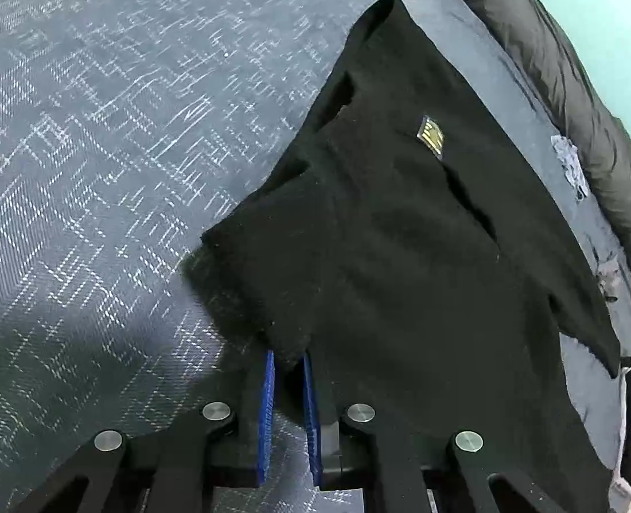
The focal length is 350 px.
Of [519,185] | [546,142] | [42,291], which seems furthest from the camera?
[546,142]

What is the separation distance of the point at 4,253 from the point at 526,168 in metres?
0.519

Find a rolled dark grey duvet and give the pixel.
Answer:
[543, 58]

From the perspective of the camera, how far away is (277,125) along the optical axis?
190mm

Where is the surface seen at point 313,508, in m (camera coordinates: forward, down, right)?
(0.137, 0.120, 0.002)

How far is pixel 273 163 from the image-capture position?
0.595 feet

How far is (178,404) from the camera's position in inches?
4.62

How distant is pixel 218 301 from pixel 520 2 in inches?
40.89

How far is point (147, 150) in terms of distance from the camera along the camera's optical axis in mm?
138

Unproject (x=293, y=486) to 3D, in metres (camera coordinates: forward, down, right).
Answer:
(0.136, 0.105, -0.008)

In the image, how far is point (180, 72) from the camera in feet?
0.523

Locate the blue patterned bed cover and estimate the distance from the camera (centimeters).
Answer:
(27, 116), 10.3 centimeters

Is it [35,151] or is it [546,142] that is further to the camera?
[546,142]

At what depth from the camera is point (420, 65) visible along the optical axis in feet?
0.928

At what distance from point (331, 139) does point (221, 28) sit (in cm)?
10.4

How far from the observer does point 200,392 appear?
12.5cm

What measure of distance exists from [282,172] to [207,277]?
0.226 ft

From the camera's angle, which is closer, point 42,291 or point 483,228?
point 42,291

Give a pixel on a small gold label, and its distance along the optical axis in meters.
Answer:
[431,137], 0.268 meters

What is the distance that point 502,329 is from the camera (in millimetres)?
271
